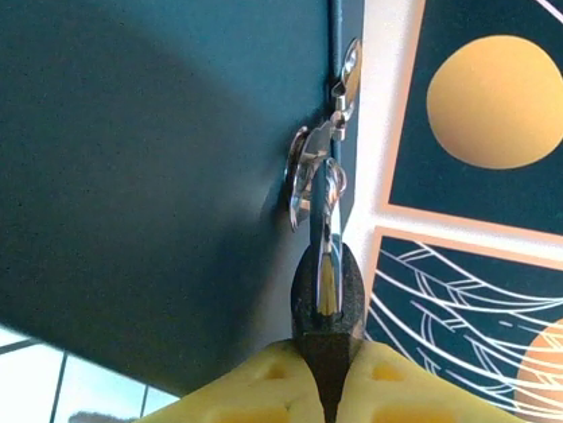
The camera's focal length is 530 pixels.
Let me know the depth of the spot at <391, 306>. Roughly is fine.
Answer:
roughly 692 mm
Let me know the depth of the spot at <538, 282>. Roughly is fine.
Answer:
roughly 642 mm
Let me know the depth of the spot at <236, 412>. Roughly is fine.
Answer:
roughly 74 mm
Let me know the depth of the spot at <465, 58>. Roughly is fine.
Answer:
roughly 677 mm
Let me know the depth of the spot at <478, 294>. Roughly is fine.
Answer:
roughly 662 mm
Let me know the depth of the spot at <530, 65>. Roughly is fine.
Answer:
roughly 654 mm
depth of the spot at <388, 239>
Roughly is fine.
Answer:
roughly 696 mm
